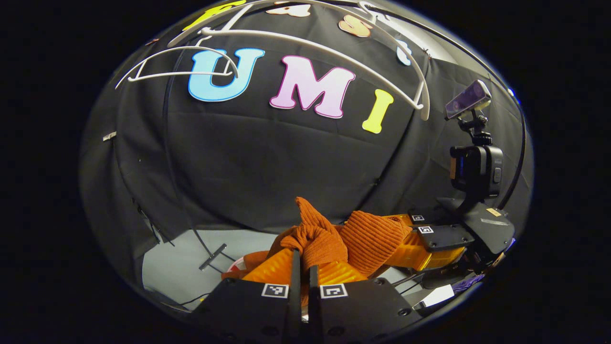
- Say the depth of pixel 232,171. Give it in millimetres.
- Around 725 mm.
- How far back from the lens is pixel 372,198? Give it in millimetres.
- Its depth is about 1096 mm.
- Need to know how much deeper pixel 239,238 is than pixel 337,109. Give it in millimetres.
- The gap is 401 mm.
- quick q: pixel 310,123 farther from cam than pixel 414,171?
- No.
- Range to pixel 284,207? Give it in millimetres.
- Close to 991 mm.
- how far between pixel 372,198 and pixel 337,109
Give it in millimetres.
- It comes to 813 mm.
